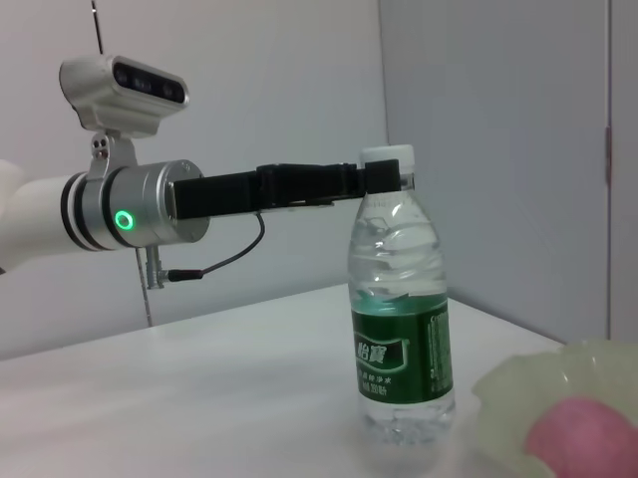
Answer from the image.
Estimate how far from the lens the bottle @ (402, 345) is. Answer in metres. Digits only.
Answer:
0.349
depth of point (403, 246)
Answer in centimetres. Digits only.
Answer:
34.4
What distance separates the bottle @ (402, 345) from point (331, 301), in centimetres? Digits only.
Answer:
43.7
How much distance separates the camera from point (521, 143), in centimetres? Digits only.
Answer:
60.2
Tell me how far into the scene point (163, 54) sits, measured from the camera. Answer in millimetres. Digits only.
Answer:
736
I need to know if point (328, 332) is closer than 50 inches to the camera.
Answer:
yes
